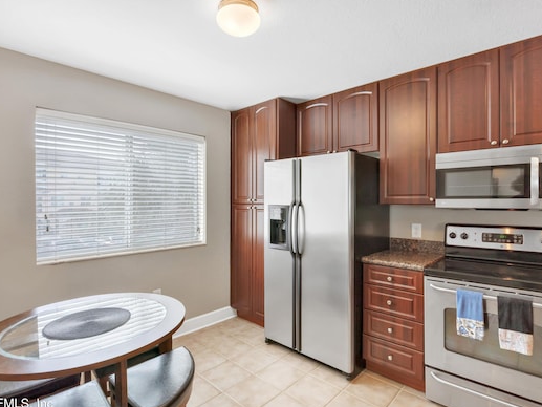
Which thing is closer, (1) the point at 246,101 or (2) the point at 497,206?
(2) the point at 497,206

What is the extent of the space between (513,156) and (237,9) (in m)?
1.99

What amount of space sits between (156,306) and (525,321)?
2132 millimetres

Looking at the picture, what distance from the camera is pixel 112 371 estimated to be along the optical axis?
143 centimetres

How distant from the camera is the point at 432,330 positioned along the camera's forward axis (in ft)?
6.80

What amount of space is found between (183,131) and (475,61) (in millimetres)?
2627

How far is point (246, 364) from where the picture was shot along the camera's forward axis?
8.44 feet

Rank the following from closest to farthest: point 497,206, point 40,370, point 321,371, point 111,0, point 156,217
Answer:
point 40,370
point 111,0
point 497,206
point 321,371
point 156,217

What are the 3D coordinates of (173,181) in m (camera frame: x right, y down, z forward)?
(-1.02, -0.23, 3.13)

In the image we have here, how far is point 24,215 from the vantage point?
219 centimetres

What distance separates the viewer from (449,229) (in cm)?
250

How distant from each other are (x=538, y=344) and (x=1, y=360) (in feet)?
8.70

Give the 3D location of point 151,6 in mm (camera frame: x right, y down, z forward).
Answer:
(-662, -1091, 1642)

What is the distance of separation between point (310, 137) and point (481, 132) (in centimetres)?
150

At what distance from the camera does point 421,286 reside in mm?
2137

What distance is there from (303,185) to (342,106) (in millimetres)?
935

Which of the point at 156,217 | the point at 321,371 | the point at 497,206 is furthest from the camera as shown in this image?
the point at 156,217

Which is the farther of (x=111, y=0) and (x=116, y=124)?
(x=116, y=124)

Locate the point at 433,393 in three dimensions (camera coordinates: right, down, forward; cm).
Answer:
(112, 131, 207)

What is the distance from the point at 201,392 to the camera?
219cm

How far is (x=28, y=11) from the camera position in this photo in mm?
1691

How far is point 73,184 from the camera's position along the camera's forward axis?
244 centimetres

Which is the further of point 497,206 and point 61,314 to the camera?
point 497,206
